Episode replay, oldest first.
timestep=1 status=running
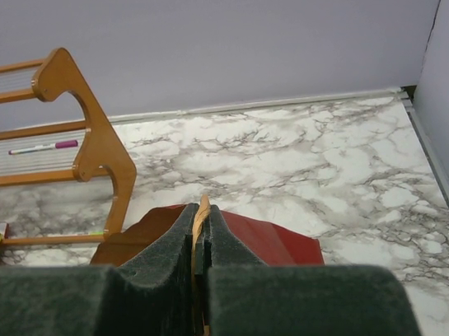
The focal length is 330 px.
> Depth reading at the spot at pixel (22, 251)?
63.2 cm.
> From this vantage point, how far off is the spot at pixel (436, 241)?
49.6 cm.
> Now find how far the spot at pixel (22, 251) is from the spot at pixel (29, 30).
48.4 cm.
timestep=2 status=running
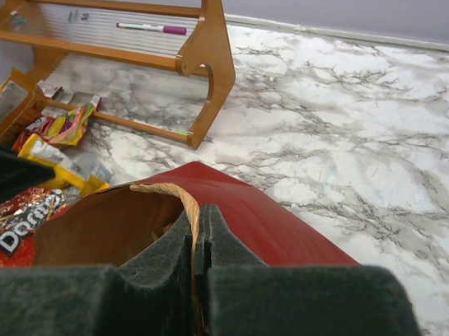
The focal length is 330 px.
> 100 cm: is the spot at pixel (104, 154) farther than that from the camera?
No.
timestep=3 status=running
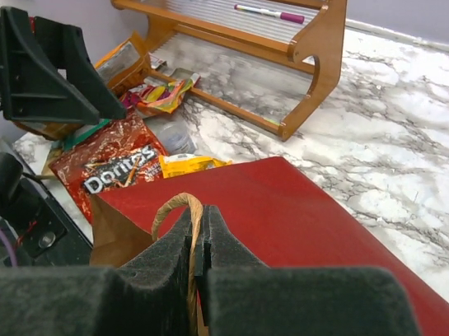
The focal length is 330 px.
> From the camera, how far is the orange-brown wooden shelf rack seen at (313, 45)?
49.7 cm.
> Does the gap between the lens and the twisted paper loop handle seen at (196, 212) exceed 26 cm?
No.
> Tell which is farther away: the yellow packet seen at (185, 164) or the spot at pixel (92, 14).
The spot at pixel (92, 14).
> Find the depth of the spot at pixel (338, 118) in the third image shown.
58.7 cm.
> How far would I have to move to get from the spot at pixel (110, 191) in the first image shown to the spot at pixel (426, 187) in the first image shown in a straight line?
61.1 cm.
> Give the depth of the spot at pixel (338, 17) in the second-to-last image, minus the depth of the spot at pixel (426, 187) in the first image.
12.7 cm.
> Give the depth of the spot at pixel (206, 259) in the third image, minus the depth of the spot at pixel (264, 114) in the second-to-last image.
-52.1 cm.
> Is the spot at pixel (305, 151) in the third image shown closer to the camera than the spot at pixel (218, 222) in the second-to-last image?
No.
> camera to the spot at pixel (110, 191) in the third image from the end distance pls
69.5 cm.
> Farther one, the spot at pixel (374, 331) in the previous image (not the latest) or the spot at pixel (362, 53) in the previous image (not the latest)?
The spot at pixel (362, 53) in the previous image (not the latest).
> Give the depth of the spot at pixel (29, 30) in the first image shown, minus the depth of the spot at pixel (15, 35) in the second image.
9.8 cm.
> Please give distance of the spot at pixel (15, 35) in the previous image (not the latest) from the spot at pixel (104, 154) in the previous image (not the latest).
28.7 cm.
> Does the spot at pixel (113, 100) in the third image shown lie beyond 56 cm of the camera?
No.
